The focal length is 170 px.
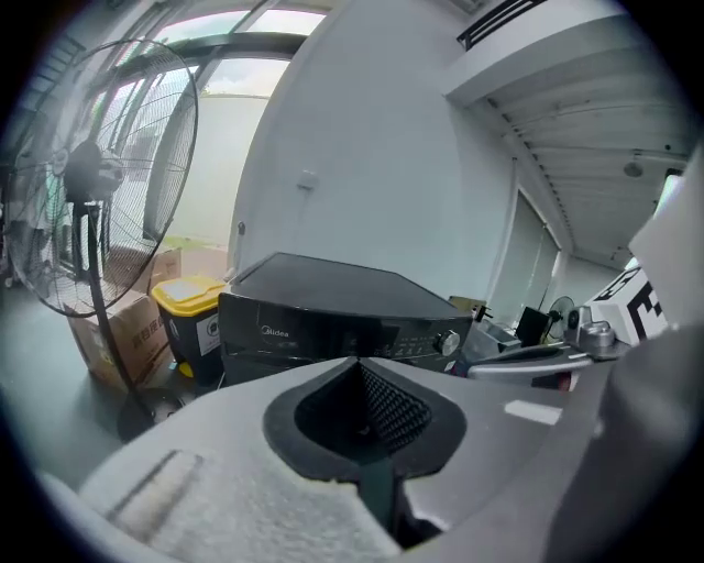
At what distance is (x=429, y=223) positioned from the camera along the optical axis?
112.7cm

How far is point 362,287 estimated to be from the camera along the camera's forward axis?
454 millimetres

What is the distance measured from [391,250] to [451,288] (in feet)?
2.386

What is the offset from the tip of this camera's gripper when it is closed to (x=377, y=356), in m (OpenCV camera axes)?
(0.040, 0.102, 0.200)

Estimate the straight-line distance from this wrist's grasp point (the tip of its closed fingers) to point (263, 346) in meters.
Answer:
0.233

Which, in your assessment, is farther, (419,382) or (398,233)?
(398,233)

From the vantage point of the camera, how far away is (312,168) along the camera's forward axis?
83.7cm

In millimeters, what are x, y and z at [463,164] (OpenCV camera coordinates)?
(918, -957, 1074)

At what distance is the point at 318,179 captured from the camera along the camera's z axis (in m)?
0.864

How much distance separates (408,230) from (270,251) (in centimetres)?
90.7

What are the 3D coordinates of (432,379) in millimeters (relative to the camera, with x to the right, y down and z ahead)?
(38, 48, 67)

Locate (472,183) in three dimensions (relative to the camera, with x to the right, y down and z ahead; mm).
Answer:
(1029, -830, 1141)

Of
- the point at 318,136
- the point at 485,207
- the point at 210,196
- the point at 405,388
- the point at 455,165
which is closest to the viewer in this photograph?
the point at 405,388

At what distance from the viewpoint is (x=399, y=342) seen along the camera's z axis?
0.318m

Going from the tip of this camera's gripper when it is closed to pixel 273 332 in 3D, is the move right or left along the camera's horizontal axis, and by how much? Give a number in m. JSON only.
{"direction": "left", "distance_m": 0.143}

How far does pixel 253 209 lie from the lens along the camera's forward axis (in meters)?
0.813

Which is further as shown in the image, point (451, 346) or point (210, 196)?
point (210, 196)

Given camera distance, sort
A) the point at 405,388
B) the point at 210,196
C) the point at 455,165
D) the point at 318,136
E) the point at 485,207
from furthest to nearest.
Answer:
the point at 485,207 > the point at 455,165 > the point at 210,196 > the point at 318,136 > the point at 405,388

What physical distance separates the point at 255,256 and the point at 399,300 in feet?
2.821

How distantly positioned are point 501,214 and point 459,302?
104.4 centimetres

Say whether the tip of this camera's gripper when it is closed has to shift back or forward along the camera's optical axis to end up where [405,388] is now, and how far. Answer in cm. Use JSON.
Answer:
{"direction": "back", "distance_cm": 4.6}

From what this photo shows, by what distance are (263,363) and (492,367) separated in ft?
1.102

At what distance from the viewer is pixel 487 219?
1.290m

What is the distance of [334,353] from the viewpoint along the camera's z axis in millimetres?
287

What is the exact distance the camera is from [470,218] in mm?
1224

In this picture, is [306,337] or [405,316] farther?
[405,316]

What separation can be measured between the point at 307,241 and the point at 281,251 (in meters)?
0.166
